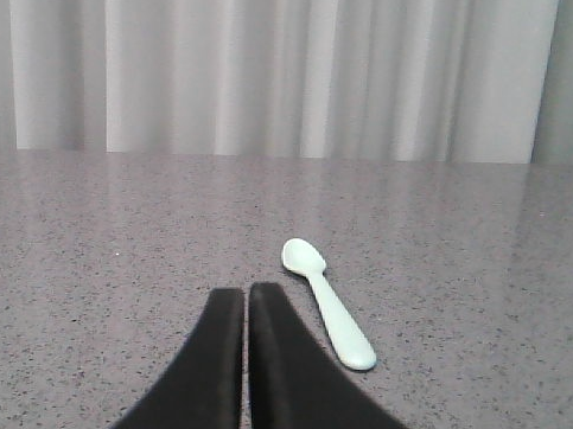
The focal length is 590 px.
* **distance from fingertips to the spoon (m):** 0.340
